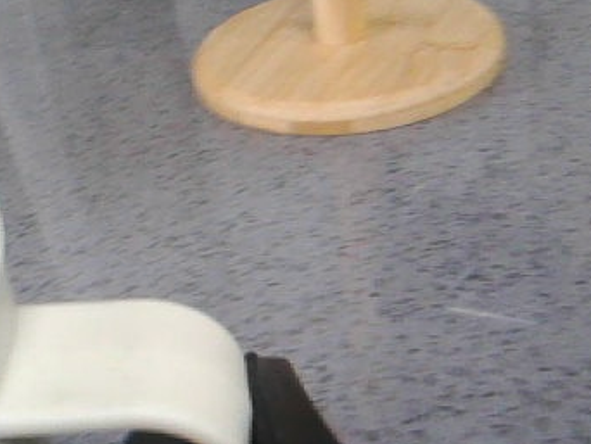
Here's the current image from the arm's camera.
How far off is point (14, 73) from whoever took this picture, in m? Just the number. 0.409
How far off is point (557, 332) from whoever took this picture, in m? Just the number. 0.227
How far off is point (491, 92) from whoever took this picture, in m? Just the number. 0.337
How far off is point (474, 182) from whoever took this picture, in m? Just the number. 0.288
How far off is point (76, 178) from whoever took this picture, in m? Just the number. 0.317
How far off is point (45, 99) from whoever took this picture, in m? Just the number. 0.380
